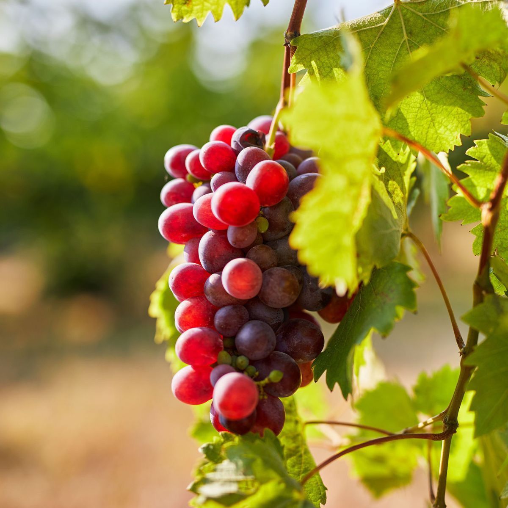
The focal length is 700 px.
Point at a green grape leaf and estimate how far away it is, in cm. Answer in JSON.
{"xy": [340, 175], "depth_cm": 27.1}
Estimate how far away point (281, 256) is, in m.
0.359
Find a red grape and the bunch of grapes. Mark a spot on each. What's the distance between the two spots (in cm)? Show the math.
Red grape: pixel (299, 340), depth ≈ 35.2 cm
Bunch of grapes: pixel (242, 275), depth ≈ 33.9 cm
Gap in the image plane ≈ 4.3 cm
Depth gap = 35.2 - 33.9 = 1.3 cm
Straight-line distance = √(gap in the image plane² + depth gap²) = √(4.3² + 1.3²) = 4.5 cm
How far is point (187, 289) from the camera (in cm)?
36.6
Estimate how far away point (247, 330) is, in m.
0.341
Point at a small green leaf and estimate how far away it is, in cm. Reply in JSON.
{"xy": [364, 320], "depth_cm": 32.9}
